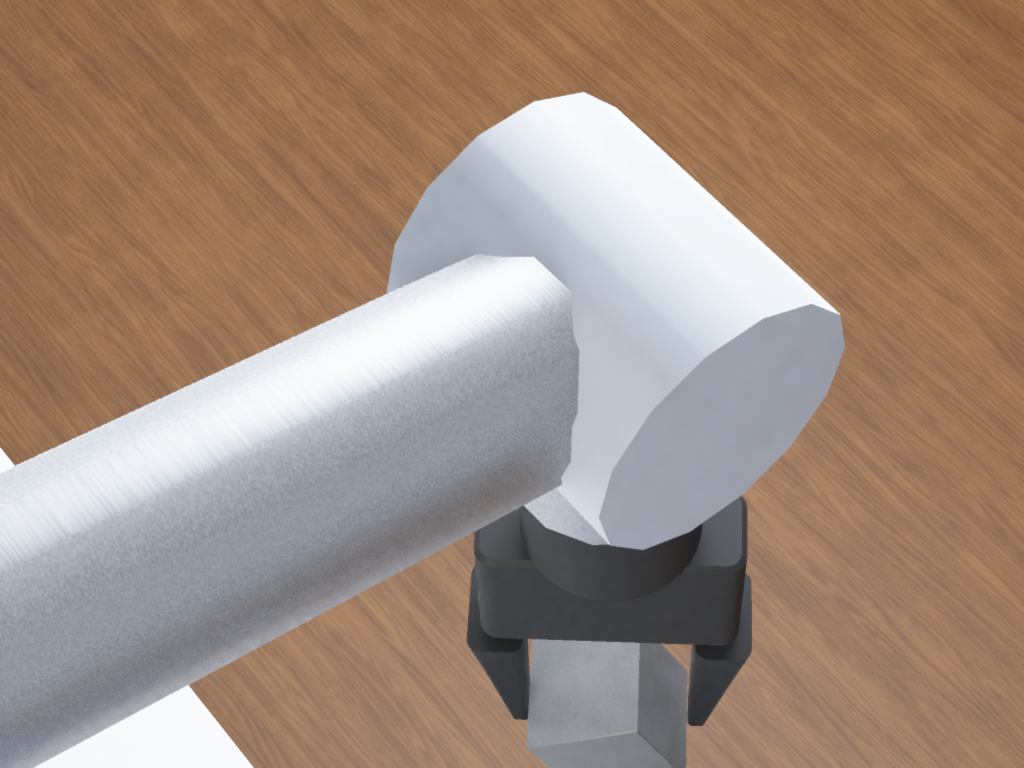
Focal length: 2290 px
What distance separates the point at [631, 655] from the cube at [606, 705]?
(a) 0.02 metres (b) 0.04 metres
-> a
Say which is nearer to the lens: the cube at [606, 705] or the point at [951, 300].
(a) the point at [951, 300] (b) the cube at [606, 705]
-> b
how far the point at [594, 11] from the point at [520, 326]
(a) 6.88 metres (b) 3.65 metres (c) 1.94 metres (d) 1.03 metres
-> c
